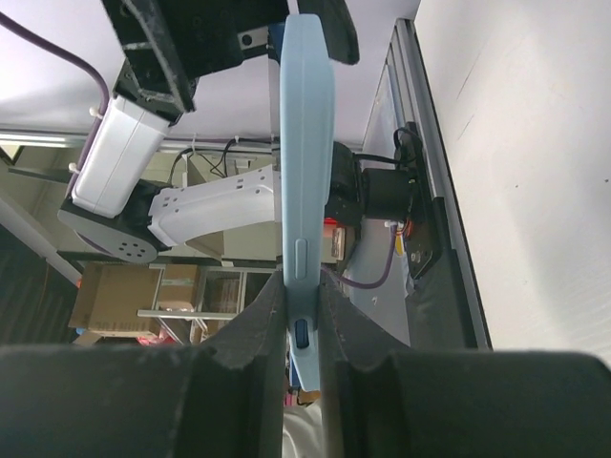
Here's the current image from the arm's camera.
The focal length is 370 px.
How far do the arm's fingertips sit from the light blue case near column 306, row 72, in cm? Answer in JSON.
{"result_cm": 8.4}
